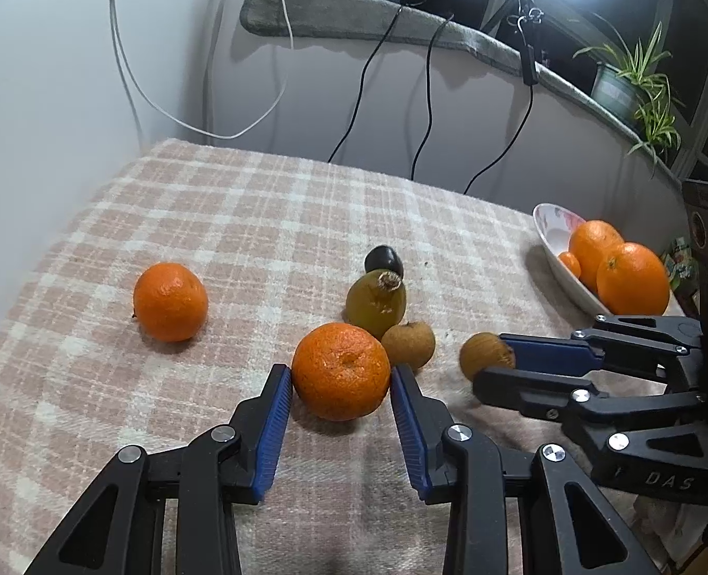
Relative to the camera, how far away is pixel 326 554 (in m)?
0.088

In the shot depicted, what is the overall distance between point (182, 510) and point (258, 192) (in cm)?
22.6

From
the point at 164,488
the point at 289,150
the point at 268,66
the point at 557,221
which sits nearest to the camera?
the point at 164,488

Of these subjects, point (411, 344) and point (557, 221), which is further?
point (557, 221)

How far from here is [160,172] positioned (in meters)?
0.226

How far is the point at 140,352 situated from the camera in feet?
0.406

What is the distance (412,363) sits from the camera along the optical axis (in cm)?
14.9

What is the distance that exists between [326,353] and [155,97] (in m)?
0.331

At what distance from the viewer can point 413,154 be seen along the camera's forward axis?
476 millimetres

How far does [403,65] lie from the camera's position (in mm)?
368

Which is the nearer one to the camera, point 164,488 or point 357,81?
point 164,488

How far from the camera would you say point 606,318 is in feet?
0.446

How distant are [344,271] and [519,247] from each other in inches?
7.42

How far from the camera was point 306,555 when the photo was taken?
0.086 meters

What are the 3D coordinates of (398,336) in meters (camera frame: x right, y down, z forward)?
(0.021, 0.023, 0.150)

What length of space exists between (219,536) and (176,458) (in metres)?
0.033

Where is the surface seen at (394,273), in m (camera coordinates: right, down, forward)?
(0.021, -0.007, 0.167)

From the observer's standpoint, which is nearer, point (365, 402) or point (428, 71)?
point (365, 402)

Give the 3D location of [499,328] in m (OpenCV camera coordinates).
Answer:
(0.096, 0.027, 0.195)

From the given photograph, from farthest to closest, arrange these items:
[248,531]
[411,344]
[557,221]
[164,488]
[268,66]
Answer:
[268,66] > [557,221] > [411,344] > [248,531] > [164,488]

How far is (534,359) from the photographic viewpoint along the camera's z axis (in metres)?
0.138

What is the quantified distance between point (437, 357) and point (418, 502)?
80 millimetres

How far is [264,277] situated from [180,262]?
0.053 meters
